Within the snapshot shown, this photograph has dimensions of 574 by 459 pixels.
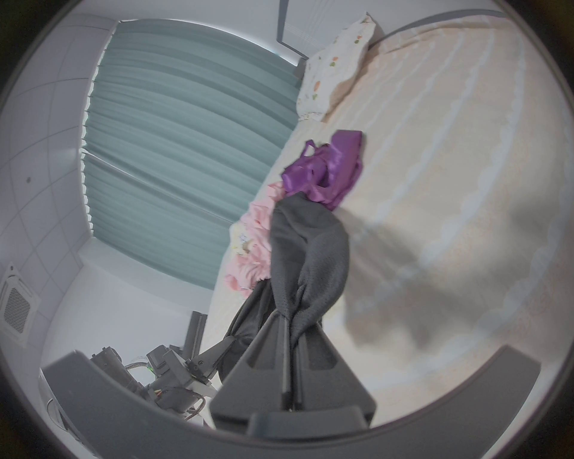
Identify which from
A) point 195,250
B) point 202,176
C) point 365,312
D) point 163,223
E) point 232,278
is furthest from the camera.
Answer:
point 195,250

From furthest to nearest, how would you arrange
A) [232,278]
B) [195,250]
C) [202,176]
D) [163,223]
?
[195,250] > [163,223] > [202,176] > [232,278]

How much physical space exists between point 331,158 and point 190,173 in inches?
64.84

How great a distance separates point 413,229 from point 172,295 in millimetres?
3011

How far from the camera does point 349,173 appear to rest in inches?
8.84

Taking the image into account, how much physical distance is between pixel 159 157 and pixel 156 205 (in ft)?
2.017

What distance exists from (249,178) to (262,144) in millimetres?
361

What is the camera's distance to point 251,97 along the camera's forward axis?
1.075 metres

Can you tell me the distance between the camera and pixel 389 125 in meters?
0.193

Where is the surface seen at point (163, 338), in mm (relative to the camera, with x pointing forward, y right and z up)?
(1711, -1941, -1701)

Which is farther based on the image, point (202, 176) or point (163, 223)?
point (163, 223)

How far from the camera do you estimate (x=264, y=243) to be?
1.022 feet

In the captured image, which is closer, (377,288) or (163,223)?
(377,288)

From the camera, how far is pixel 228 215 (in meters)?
1.750

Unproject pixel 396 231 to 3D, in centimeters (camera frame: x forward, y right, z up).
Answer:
(14.1, 11.5, -0.2)

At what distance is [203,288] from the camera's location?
2.515 m

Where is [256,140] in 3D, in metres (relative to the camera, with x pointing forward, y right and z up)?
(1.307, -0.280, 0.836)

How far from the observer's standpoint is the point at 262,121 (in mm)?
1218

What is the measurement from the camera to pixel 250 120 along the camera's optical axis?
119.5 centimetres

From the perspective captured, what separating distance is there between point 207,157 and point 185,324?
2579 mm

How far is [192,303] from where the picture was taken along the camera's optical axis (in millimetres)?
2219

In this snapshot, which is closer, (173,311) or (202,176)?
(202,176)

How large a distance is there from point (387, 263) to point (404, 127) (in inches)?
7.77
